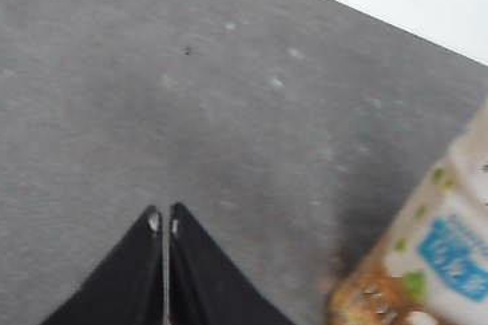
(1) Say whether the bottle near column 484, row 241 is left of the gripper. Yes or no?
Solution: No.
(2) how far away is the bottle near column 484, row 241 from the camera in this shot
A rough figure will do.
Solution: Around 0.23 metres.
